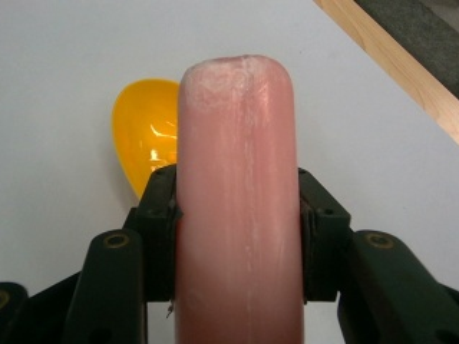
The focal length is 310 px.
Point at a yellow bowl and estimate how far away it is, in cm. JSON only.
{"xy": [144, 125], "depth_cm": 20.6}
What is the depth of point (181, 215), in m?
0.078
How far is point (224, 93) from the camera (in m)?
0.075
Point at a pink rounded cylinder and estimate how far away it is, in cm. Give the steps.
Location: (238, 290)
Edge pixels: (178, 199), (297, 199)
Size in pixels = 297 - 178 = 119 px
Physical size ≈ 2.9 cm
Distance = focal length × physical size / size in pixels = 310 × 2.9 / 119 = 7.6 cm
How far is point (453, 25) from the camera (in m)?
1.233
